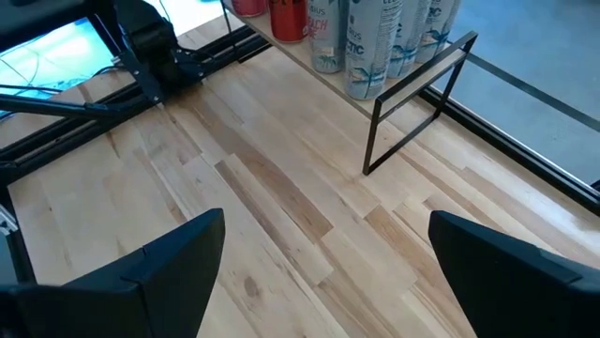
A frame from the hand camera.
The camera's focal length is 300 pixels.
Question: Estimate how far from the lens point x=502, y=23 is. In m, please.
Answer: 2.106m.

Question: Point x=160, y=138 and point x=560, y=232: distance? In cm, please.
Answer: 70.6cm.

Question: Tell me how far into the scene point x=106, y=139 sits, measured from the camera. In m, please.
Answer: 0.605m.

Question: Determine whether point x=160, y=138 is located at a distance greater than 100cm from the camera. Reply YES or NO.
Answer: NO.

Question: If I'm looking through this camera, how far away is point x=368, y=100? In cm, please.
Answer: 41.9cm.

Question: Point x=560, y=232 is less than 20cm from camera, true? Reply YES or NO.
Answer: NO.

